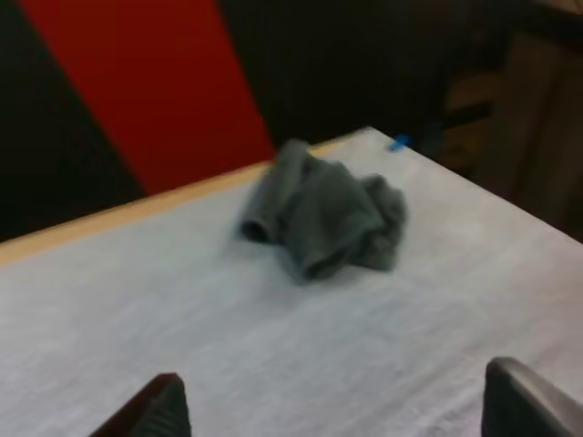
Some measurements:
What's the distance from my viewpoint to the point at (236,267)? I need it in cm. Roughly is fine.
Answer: about 60 centimeters
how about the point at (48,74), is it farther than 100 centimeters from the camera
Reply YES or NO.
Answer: NO
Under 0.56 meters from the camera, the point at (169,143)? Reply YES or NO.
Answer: NO
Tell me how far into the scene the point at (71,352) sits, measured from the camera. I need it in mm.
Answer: about 494 millimeters
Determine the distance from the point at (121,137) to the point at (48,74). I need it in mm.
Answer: about 152 millimeters
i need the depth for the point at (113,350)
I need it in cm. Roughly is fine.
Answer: about 50 centimeters
